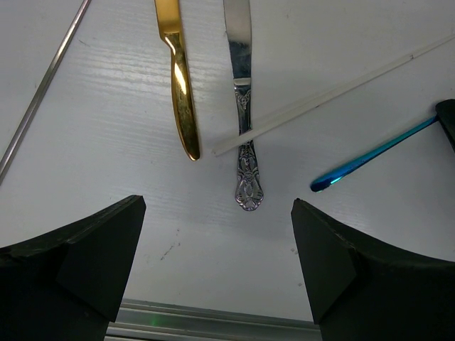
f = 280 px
> To grab the white stick located at x=283, y=115, do I steer left or right?
right
> If I wanted my jaws lined up with the gold-handled knife located at x=168, y=11, how far would I slide sideways?
1.6 in to the left
> From the tips of the fingers, how far forward along the approach axis is the gold-handled knife located at x=168, y=11?
about 6.0 in
> Which direction, left or right, aligns the end effector with the thin silver stick located at x=15, y=143?
left
> How far in front of the end effector tip, along its axis, is the white stick located at x=283, y=115?
about 4.4 in
> Which side would I find the silver knife located at x=249, y=192 on relative to my fingers, left or right?
right
